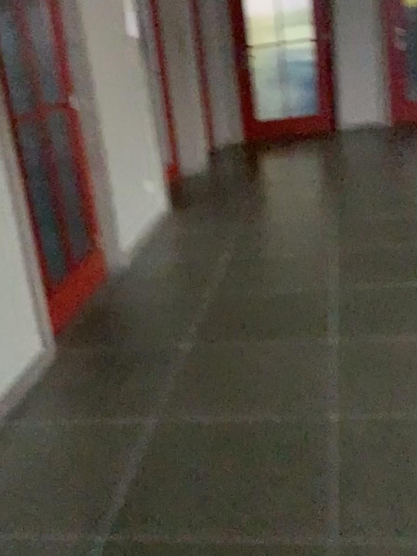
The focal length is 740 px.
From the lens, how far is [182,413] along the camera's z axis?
2898mm

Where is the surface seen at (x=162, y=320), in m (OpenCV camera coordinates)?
(-0.24, 0.22, 3.86)

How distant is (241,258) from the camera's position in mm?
4692

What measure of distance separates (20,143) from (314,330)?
5.50 ft

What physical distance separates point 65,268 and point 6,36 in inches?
51.5

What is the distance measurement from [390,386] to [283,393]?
42cm

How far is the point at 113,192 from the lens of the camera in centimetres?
474

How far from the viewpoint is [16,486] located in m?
2.54

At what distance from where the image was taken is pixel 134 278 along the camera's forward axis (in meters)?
4.54

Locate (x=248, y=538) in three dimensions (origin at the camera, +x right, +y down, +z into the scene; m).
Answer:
(0.12, 0.75, 2.16)

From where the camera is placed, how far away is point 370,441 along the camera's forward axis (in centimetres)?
257

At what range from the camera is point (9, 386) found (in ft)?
10.3

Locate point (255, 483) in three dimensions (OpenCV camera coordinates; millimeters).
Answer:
(152, 663, 2415)

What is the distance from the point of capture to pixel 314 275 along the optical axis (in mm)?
4234

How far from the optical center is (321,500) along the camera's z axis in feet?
7.50
